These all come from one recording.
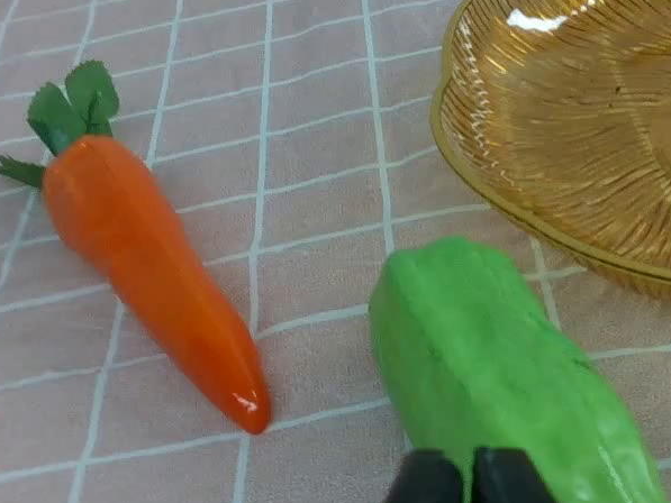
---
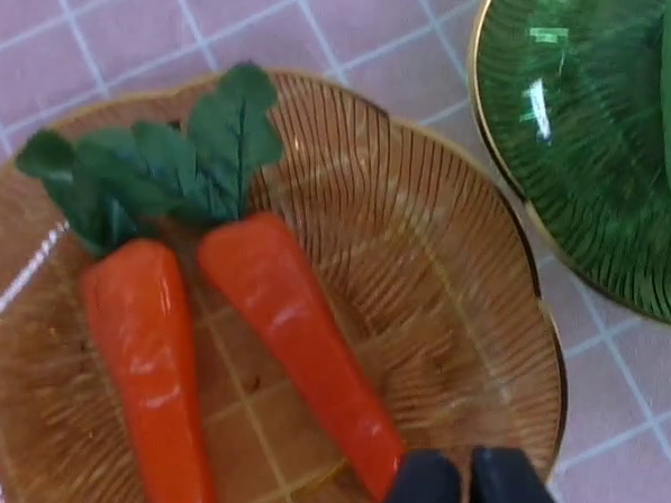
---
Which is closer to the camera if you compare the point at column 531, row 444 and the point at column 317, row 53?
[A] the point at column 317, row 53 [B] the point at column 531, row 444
B
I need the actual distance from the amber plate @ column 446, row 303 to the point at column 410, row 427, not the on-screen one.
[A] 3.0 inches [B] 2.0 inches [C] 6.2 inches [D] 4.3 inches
B
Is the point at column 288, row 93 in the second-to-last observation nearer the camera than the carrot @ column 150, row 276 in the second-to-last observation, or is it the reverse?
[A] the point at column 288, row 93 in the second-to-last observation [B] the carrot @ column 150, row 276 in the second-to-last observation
B
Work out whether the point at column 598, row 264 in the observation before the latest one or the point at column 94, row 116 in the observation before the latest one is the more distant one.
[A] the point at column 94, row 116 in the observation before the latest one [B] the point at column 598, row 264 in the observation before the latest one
A
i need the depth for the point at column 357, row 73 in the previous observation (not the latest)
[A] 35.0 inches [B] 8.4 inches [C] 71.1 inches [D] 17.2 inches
D
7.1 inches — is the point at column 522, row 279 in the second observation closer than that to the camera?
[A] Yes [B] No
B
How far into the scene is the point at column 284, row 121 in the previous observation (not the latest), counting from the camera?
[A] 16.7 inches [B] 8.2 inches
A
